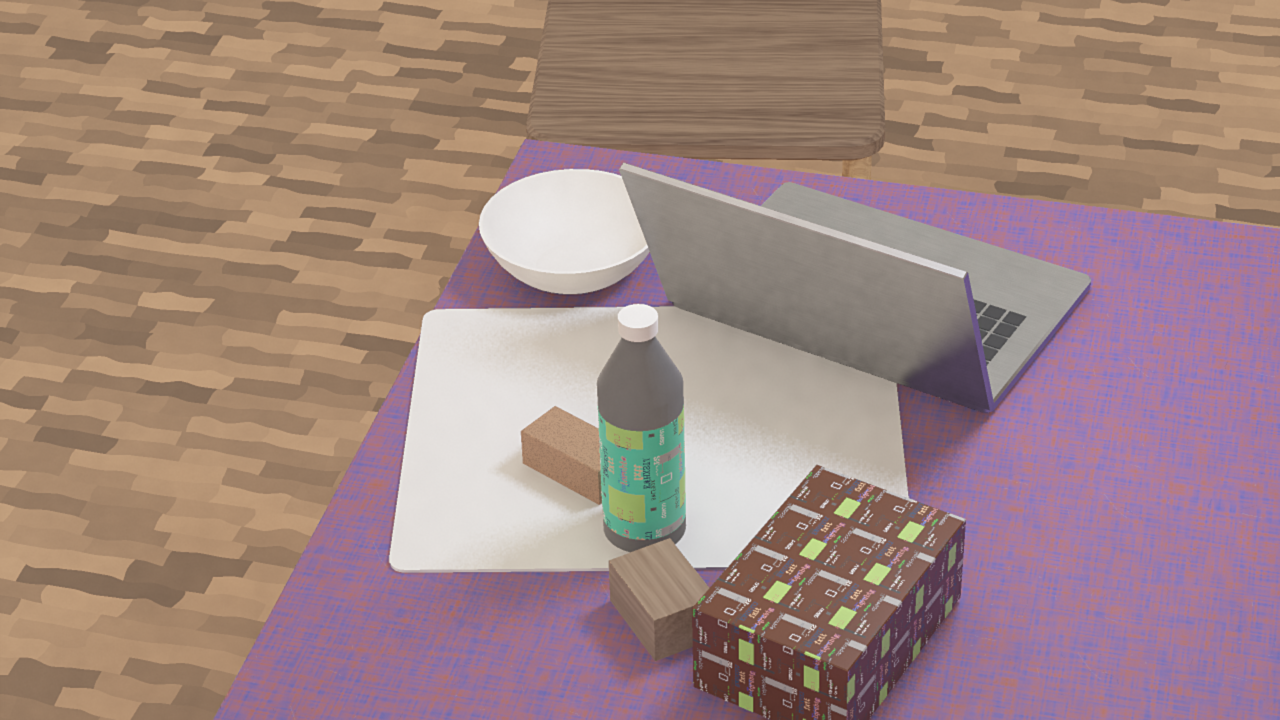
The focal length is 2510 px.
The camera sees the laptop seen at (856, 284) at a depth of 2.0 m.
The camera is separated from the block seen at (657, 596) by 1.9 m.
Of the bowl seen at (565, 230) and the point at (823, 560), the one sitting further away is the bowl seen at (565, 230).
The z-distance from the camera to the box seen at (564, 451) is 2.0 m.
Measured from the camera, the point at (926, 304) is 2.0 m away.
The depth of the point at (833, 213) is 2.3 m.
